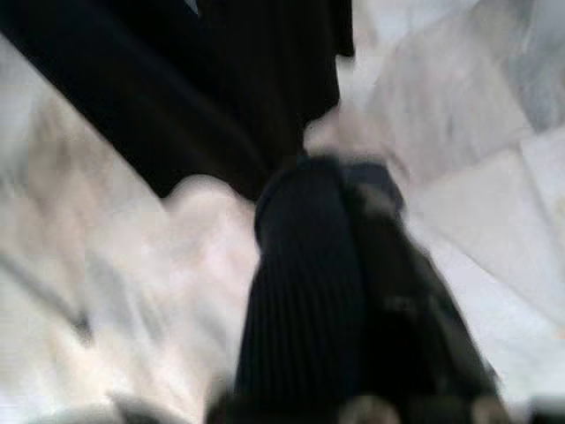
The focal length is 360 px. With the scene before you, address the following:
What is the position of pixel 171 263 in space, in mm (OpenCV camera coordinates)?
(-229, 118, 740)

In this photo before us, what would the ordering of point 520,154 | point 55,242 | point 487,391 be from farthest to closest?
point 55,242, point 520,154, point 487,391

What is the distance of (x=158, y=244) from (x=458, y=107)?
2.194 feet

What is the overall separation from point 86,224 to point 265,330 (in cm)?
86.5

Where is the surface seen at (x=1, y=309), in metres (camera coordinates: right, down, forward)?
(-0.642, 0.236, 0.813)

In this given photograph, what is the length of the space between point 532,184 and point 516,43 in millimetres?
289

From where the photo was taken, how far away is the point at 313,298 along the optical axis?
74 mm

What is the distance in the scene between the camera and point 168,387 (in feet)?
2.25

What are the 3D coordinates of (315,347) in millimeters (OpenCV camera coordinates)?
(6, 25, 64)

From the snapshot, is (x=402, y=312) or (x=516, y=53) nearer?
(x=402, y=312)

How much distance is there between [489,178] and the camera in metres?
0.64

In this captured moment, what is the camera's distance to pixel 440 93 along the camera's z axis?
27.65 inches

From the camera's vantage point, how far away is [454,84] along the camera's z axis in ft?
2.30

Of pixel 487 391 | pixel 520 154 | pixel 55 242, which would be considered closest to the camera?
pixel 487 391

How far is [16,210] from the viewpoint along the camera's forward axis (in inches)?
34.17

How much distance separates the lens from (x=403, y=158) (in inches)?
26.99

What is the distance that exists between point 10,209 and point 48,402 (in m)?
0.46

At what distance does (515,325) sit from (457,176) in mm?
268

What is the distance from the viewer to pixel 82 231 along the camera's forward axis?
2.668 ft

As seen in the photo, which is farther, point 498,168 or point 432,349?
point 498,168

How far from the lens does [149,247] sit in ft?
2.50

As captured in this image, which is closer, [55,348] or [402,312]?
[402,312]

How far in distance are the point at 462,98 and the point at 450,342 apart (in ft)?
2.43
